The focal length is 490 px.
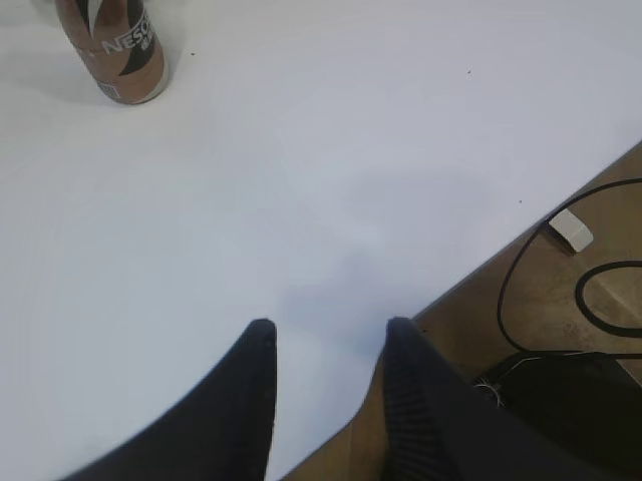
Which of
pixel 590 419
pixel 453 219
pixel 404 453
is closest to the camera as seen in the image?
pixel 404 453

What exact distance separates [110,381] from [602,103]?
1.346ft

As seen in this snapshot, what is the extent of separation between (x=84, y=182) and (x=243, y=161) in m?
0.12

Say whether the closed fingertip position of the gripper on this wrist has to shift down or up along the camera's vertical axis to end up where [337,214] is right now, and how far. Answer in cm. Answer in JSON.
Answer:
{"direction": "up", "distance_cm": 3.9}

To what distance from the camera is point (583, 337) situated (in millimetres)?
1057

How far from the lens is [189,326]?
1.051ft

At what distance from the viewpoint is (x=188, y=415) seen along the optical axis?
0.254 feet

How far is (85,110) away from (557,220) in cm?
104.5

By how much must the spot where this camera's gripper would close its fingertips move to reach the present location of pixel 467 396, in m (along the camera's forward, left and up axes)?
(-0.037, -0.022, 0.003)

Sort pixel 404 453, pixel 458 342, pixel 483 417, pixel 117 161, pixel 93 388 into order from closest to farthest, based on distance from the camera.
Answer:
pixel 483 417, pixel 404 453, pixel 93 388, pixel 117 161, pixel 458 342

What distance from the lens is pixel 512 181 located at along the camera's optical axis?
363 mm

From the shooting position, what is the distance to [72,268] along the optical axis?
34.1cm

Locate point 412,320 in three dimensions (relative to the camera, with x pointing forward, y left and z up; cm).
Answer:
(32.0, -5.9, -6.2)

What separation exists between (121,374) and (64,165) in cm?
17.1

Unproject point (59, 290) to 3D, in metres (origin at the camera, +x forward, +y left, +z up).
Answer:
(0.334, 0.176, -0.044)

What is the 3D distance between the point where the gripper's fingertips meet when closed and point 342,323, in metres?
0.20

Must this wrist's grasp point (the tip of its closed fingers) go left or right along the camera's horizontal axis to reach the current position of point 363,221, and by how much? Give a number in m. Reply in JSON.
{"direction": "right", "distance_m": 0.028}

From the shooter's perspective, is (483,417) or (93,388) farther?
(93,388)

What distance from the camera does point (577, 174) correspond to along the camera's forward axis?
1.198 feet

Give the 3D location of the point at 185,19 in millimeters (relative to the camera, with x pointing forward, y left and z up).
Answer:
(448, 123, 185)

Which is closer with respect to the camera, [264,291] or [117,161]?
[264,291]

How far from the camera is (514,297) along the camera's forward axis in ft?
3.60

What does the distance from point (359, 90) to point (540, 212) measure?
16.8 cm

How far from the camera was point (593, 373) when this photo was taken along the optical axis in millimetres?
816

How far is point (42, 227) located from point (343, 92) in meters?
0.25

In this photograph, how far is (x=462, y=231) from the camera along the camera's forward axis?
0.35m

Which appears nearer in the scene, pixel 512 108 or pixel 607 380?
pixel 512 108
